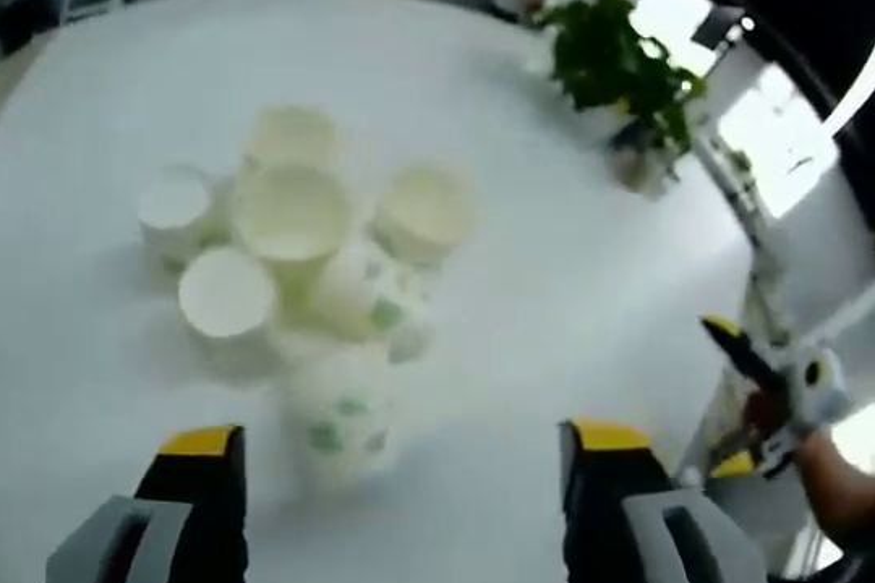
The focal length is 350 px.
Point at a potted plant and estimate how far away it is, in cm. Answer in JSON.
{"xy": [619, 68], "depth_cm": 39.4}
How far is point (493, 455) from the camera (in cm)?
24.4
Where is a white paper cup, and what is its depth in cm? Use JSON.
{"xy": [425, 212], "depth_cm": 23.0}
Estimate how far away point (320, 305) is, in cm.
20.9
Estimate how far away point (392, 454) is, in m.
0.225
